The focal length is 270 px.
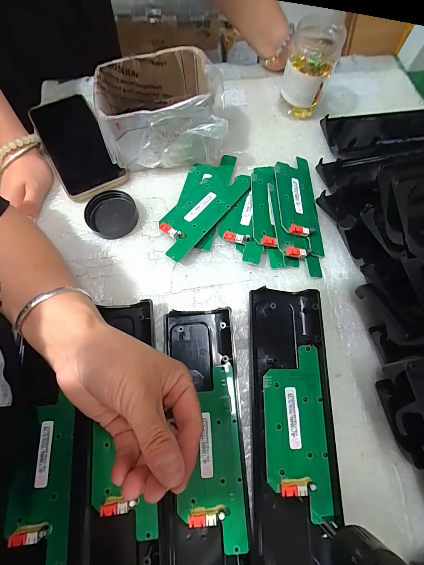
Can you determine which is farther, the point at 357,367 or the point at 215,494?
the point at 357,367

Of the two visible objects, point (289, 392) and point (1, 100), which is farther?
point (1, 100)

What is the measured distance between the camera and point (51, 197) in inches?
13.08

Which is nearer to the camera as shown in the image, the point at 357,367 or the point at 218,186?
the point at 357,367

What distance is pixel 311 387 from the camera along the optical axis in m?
0.25

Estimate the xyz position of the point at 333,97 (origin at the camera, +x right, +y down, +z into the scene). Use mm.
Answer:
(178, -271, 395)

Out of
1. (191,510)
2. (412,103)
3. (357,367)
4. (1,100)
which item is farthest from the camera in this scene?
(412,103)

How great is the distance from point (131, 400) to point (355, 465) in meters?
0.21

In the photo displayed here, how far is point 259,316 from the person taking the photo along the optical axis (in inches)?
10.95

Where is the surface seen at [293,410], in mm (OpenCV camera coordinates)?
(73, 114, 241)

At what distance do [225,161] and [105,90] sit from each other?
15.9 cm

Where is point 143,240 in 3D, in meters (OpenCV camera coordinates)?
(-0.079, -0.049, 0.313)

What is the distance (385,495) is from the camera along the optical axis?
0.748ft

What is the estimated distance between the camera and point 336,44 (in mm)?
319

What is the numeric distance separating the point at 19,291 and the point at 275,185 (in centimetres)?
27.6

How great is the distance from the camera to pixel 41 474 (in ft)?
0.74

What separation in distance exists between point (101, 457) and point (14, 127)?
14.02 inches

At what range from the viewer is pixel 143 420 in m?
0.16

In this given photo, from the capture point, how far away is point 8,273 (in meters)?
0.22

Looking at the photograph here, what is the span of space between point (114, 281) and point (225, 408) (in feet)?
0.57

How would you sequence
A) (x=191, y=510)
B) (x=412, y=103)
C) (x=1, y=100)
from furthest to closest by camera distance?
(x=412, y=103) > (x=1, y=100) > (x=191, y=510)

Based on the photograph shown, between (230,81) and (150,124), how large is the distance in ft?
0.67

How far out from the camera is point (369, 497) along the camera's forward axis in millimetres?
228
